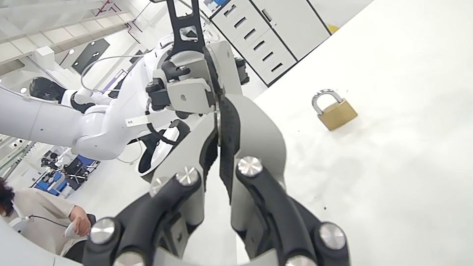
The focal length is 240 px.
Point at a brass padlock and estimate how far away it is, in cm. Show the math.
Location: (340, 112)
Endpoints: (319, 118), (343, 99)
Size in the image = √((343 - 319)² + (118 - 99)²) = 31 px
Physical size ≈ 4.0 cm
Distance from the camera = focal length × physical size / size in the image = 240 × 4.0 / 31 = 31.0 cm
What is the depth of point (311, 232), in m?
0.071
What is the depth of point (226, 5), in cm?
193.5
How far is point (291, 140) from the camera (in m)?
0.395
